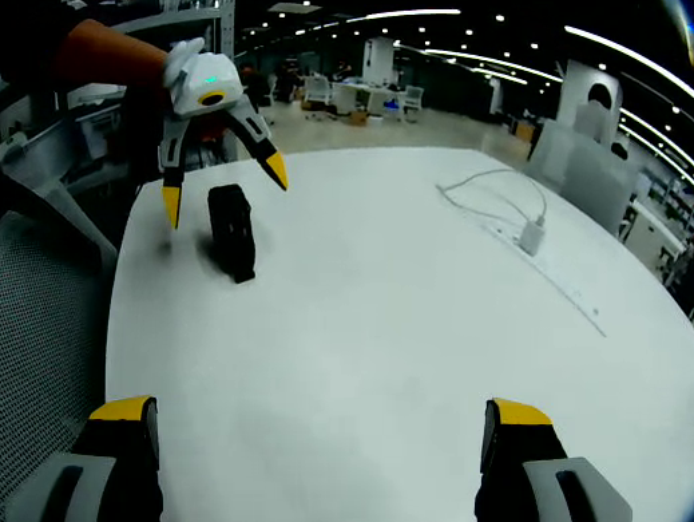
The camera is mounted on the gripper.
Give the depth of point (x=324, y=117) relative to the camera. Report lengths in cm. 401.8 cm.
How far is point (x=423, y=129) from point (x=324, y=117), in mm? 1577 mm.
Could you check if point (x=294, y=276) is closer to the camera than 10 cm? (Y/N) N.
